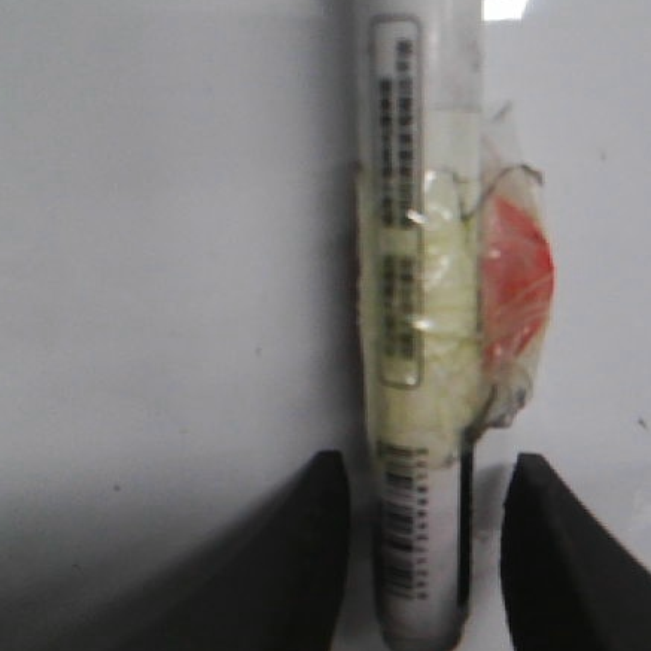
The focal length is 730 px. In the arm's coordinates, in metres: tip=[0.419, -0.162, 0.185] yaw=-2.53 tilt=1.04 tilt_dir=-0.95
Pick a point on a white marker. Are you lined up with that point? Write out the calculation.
White marker: at (417, 14)
Going straight down, the gripper lands at: (427, 505)
Gap right in the picture ≈ -0.003 m
Gap up in the picture ≈ 0.024 m
Picture right, in the arm's axes = (cos(yaw), sin(yaw)) = (cos(-2.53), sin(-2.53)) = (-0.819, -0.574)
Picture up, in the arm's axes = (-sin(yaw), cos(yaw)) = (0.574, -0.819)
Move = gap right · picture right + gap up · picture up = -0.003 · (-0.819, -0.574) + 0.024 · (0.574, -0.819) = (0.016, -0.018) m
Target = tip + move = (0.419, -0.162) + (0.016, -0.018) = (0.435, -0.180) m
Length of the move = √(0.016² + (-0.018)²) = 0.024 m
Lined up (within 0.02 m)? 0.024 ≥ 0.02, so no
